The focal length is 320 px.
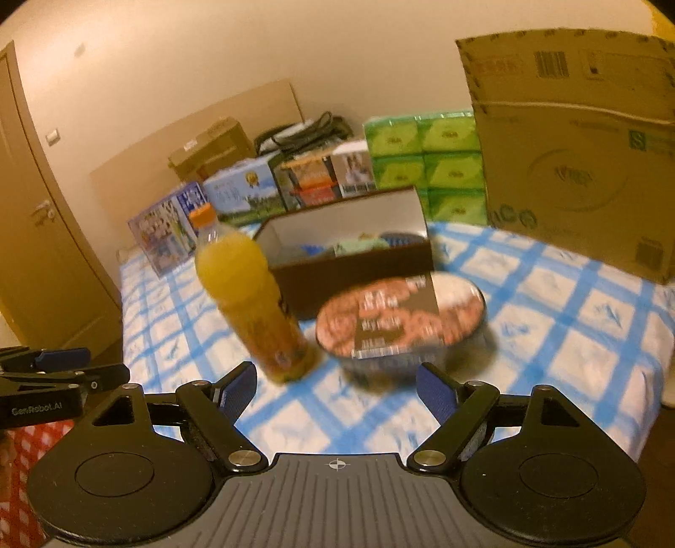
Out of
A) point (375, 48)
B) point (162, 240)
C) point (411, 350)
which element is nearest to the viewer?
point (411, 350)

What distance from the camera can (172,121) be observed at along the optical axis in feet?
4.661

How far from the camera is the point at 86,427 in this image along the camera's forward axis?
5.8cm

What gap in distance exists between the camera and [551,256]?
47.3 centimetres

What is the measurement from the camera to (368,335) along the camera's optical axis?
0.359 meters

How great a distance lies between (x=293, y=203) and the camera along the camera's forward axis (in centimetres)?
99.3

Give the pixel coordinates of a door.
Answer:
(39,219)

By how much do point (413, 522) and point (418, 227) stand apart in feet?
2.193

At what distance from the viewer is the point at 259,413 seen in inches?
16.37

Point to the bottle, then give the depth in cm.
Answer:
(249,296), 37.1 cm

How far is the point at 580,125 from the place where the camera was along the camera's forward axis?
0.319 m

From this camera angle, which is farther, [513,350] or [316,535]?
[513,350]

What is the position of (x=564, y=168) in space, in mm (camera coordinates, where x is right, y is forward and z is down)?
(375, 392, -201)

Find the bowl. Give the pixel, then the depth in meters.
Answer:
(400,324), 0.359 meters

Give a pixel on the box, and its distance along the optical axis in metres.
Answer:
(350,261), 0.456 metres

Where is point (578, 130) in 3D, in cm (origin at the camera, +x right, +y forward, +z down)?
(36.8, 32.8, -24.5)

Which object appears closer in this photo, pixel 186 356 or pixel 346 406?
pixel 346 406

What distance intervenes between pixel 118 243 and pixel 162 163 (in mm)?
512

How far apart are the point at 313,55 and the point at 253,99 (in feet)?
1.526

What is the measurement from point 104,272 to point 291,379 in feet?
5.557

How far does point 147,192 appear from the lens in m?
1.444
